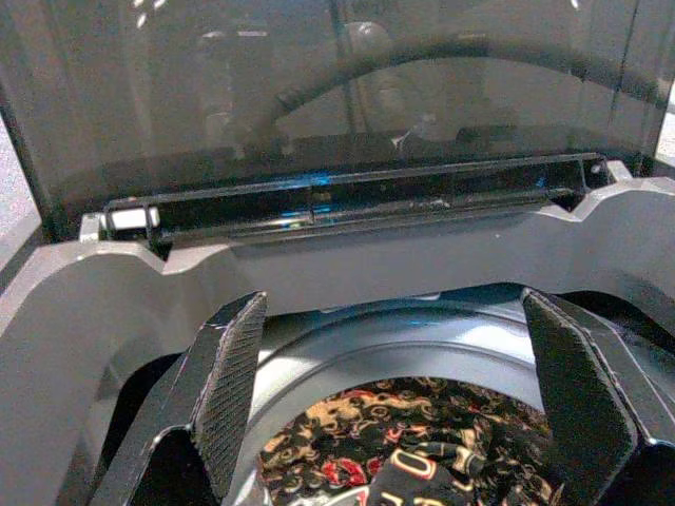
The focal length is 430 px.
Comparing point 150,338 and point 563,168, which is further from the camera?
point 563,168

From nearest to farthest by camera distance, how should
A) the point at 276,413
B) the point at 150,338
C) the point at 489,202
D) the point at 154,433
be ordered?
the point at 154,433 → the point at 150,338 → the point at 489,202 → the point at 276,413

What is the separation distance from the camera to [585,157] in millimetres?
317

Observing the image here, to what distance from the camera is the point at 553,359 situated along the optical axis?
0.307 feet

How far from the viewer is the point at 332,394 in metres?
0.450

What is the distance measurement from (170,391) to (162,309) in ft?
0.637

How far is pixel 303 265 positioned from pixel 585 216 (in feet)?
0.675

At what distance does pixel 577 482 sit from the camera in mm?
78

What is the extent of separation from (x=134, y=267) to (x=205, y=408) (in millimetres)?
186

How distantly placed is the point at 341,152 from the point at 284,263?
0.084 metres

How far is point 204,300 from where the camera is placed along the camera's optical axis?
0.881ft

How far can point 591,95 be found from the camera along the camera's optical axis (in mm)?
306

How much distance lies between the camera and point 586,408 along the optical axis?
0.078 meters

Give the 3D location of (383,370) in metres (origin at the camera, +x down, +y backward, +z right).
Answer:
(0.116, -0.418, 0.041)

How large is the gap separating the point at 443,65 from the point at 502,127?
64mm

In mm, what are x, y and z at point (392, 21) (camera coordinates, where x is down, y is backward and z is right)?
(-139, -258, 31)

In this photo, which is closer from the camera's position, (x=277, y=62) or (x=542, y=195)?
(x=277, y=62)

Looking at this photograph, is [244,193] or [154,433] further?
[244,193]

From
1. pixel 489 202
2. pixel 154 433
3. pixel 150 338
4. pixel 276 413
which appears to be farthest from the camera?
pixel 276 413

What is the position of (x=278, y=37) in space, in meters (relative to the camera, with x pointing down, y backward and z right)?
(-0.124, -0.249, -0.036)

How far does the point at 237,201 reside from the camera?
0.907 feet

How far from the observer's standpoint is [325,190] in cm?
28.7

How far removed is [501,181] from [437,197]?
5.1 centimetres
